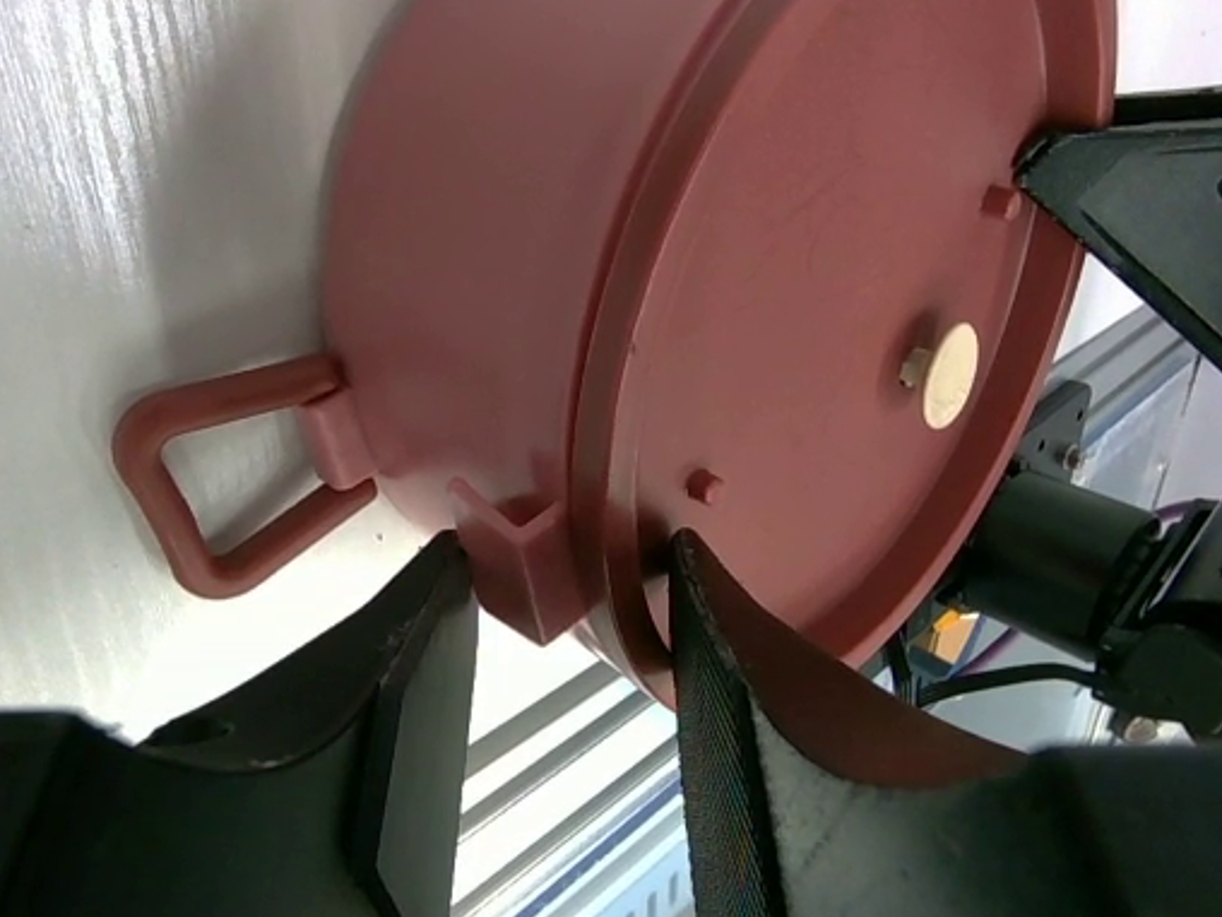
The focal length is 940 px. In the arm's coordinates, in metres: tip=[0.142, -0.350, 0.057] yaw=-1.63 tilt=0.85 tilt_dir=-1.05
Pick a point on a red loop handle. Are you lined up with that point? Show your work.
Red loop handle: pixel (186, 407)
Where the gripper would land if it went straight down: (393, 453)
Error right in the picture: about -0.039 m
Error up in the picture: about 0.024 m
Picture right, in the arm's axes = (cos(yaw), sin(yaw)) = (cos(-1.63), sin(-1.63)) = (-0.059, -0.998)
Picture up, in the arm's axes = (-sin(yaw), cos(yaw)) = (0.998, -0.059)
Move = error right * picture right + error up * picture up = -0.039 * (-0.059, -0.998) + 0.024 * (0.998, -0.059) = (0.026, 0.038) m
Goal = tip + move = (0.142, -0.350) + (0.026, 0.038) = (0.168, -0.312) m
Length of the move = sqrt(0.026^2 + 0.038^2) = 0.046 m
Lined up (within 0.02 m)? 0.046 >= 0.02, so no
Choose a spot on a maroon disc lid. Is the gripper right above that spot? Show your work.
Maroon disc lid: pixel (831, 316)
Where the gripper would land if it went straight down: (393, 453)
Error right in the picture: about 0.052 m
Error up in the picture: about 0.029 m
Picture right, in the arm's axes = (cos(yaw), sin(yaw)) = (cos(-1.63), sin(-1.63)) = (-0.059, -0.998)
Picture up, in the arm's axes = (-sin(yaw), cos(yaw)) = (0.998, -0.059)
Move = error right * picture right + error up * picture up = 0.052 * (-0.059, -0.998) + 0.029 * (0.998, -0.059) = (0.026, -0.054) m
Goal = tip + move = (0.142, -0.350) + (0.026, -0.054) = (0.168, -0.404) m
Length of the move = sqrt(0.026^2 + (-0.054)^2) = 0.060 m
Lined up (within 0.02 m)? 0.060 >= 0.02, so no
